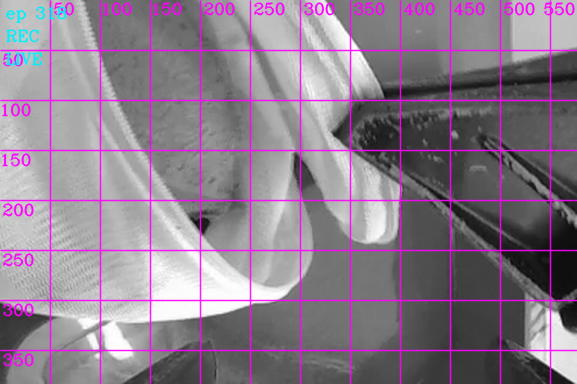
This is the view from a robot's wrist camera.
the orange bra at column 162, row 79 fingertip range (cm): 11.4
